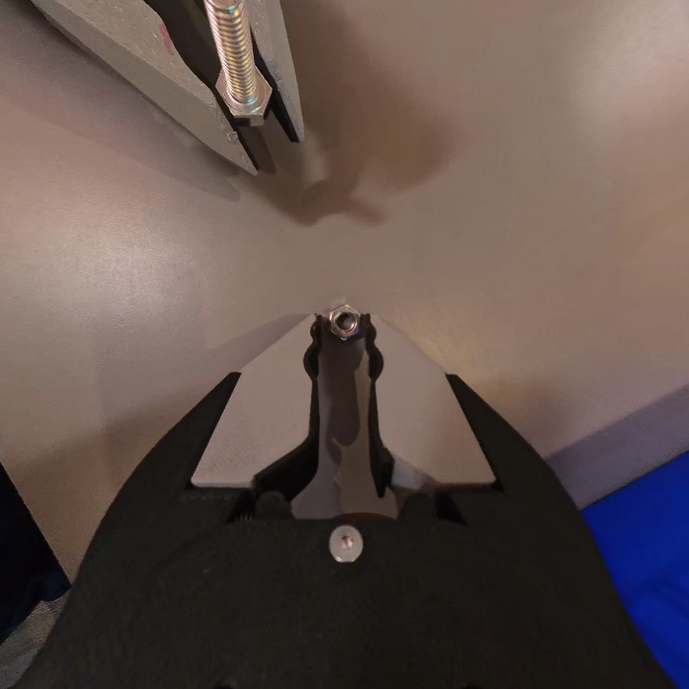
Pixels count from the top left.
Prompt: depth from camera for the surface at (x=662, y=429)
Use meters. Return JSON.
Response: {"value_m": 0.177}

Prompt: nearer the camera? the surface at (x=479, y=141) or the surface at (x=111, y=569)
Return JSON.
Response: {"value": "surface at (x=111, y=569)"}

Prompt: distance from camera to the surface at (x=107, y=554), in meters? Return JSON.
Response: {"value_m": 0.052}

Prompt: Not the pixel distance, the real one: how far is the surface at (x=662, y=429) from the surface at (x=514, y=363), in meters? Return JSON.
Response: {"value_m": 0.105}

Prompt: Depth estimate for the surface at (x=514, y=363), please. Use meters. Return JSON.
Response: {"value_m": 0.167}

